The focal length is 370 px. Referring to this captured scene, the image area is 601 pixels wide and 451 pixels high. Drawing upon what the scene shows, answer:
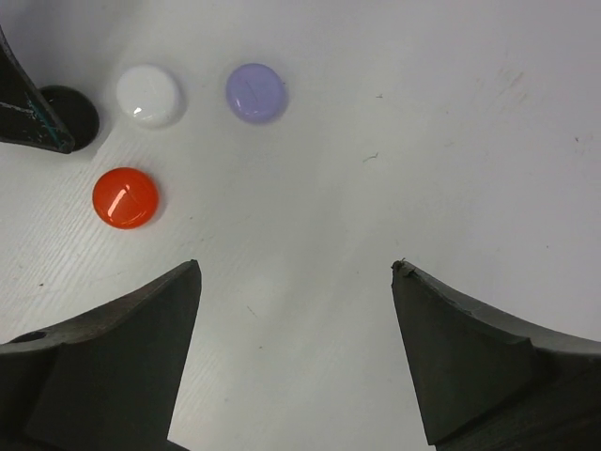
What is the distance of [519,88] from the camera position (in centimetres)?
37.3

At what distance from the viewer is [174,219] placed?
0.308m

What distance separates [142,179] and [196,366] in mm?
164

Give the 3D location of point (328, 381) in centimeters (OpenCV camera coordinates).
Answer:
(2.6, 14.2, 33.7)

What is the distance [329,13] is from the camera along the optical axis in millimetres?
332

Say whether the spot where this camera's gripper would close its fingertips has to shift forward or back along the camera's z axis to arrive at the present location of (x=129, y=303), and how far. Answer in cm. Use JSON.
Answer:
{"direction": "back", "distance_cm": 5.1}

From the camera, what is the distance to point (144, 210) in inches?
11.37

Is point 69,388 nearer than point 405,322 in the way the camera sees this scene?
Yes

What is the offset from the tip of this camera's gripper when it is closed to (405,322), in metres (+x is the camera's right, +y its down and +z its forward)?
(0.040, 0.018, -0.016)

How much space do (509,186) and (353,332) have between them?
21.7cm

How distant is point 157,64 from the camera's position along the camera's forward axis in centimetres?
30.3

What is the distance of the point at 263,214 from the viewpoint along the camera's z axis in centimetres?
32.3

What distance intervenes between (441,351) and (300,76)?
28.7 cm

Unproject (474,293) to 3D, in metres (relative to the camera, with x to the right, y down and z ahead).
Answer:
(0.175, 0.067, 0.365)

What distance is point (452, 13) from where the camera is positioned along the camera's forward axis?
1.170 feet

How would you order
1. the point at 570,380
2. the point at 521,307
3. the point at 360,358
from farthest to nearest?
the point at 521,307 → the point at 360,358 → the point at 570,380

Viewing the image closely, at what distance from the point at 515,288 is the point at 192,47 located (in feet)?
1.264

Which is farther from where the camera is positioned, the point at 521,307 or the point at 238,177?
the point at 521,307

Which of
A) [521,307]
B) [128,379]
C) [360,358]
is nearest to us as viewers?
[128,379]

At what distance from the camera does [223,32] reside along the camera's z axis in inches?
12.35

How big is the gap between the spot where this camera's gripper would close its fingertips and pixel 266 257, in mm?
177

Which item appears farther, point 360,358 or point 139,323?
point 360,358

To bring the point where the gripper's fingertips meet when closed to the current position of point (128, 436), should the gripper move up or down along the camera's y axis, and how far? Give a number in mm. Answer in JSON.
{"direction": "down", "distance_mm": 34}

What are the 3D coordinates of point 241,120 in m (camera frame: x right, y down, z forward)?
(-0.051, -0.092, 0.318)

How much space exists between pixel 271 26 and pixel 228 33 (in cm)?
3.9

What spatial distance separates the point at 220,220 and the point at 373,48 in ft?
0.699

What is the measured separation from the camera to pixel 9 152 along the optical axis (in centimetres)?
28.3
